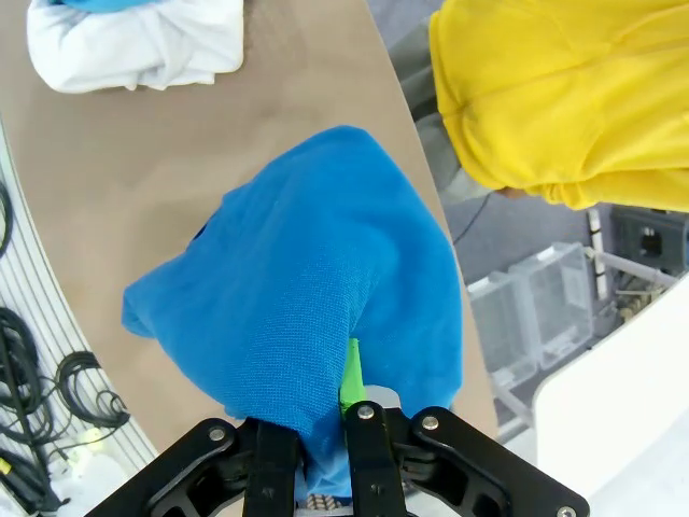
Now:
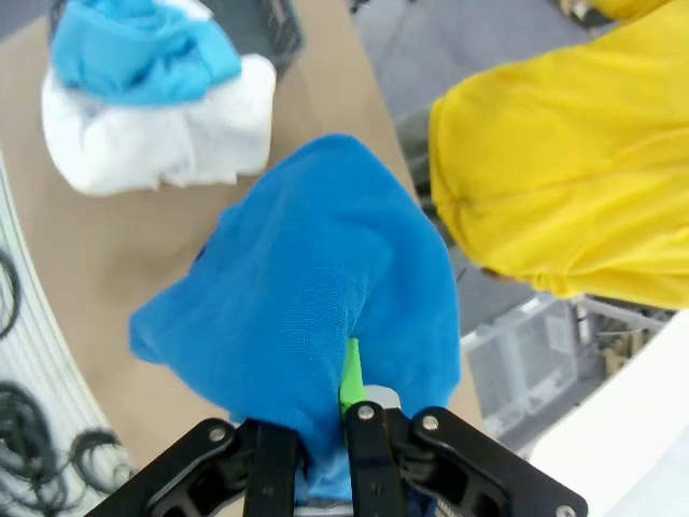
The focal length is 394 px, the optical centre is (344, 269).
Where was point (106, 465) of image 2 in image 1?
[89, 391]
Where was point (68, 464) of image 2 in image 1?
[53, 392]
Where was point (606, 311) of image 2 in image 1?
[624, 266]
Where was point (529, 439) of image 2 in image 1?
hidden
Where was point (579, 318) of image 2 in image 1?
[598, 273]
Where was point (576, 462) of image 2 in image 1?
[586, 414]
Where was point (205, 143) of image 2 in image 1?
[178, 41]
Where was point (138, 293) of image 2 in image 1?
[116, 199]
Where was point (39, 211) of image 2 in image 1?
[27, 128]
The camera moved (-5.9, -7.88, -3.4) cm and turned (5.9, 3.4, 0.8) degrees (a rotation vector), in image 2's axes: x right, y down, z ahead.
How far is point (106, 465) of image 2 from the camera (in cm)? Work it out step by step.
Same point in image 1: (89, 391)
Lens distortion: too large to triangulate
Depth by eye ≈ 64.1 cm
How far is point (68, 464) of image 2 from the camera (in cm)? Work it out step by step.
Same point in image 1: (53, 392)
Lens distortion: too large to triangulate
Depth by eye ≈ 61.1 cm
